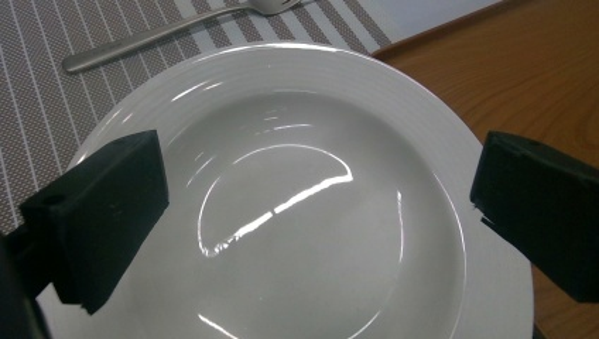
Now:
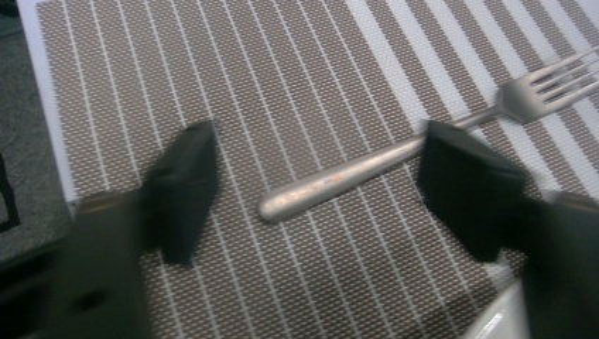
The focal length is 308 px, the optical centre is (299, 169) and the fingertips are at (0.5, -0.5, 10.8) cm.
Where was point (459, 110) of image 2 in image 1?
[217, 3]
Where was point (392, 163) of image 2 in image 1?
[165, 37]
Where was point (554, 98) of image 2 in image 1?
[291, 2]
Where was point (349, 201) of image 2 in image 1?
[133, 62]
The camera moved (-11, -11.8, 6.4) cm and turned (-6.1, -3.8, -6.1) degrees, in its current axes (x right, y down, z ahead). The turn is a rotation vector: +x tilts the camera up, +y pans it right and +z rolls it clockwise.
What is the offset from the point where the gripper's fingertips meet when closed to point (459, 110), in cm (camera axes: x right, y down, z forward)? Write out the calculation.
Match in image 1: (217, 3)
Lens distortion: small
With the camera's turn undone = (217, 3) rotated by (6.1, 3.8, 6.1) degrees = (254, -47)
Shift in x = 254 - 459 = -205 px
Pixels from centre = 254 - 299 = -45 px
Depth = (focal length * move right - pixels from centre * move ahead) / shift = (308 * (-11) - (-45) * 6.4) / (-205) = (-3388 - (-288)) / (-205) = -3100 / (-205) = 15.1 cm
Right of the camera = (x - centre x) * depth / focal length = (459 - 299) * 15.1 / 308 = 7.8 cm
Down from the camera = (y - centre y) * depth / focal length = (110 - 169) * 15.1 / 308 = -2.9 cm
From the fingertips = (right, down, depth) - fingertips = (7.8, -2.9, 15.1) - (0.5, -0.5, 10.8) = (7.3, -2.4, 4.3) cm
Would closing now pinch that exact spot? no
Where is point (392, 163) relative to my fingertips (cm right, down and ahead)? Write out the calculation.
Match in image 1: (165, 37)
Lens distortion: small
With the camera's turn undone = (165, 37) rotated by (6.1, 3.8, 6.1) degrees = (199, -13)
Shift in x = 199 - 392 = -193 px
Pixels from centre = 199 - 299 = -100 px
Depth = (focal length * move right - pixels from centre * move ahead) / shift = (308 * (-11) - (-100) * 6.4) / (-193) = (-3388 - (-640)) / (-193) = -2748 / (-193) = 14.2 cm
Right of the camera = (x - centre x) * depth / focal length = (392 - 299) * 14.2 / 308 = 4.3 cm
Down from the camera = (y - centre y) * depth / focal length = (163 - 169) * 14.2 / 308 = -0.3 cm
From the fingertips = (right, down, depth) - fingertips = (4.3, -0.3, 14.2) - (0.5, -0.5, 10.8) = (3.8, 0.2, 3.4) cm
Would closing now pinch that exact spot? no
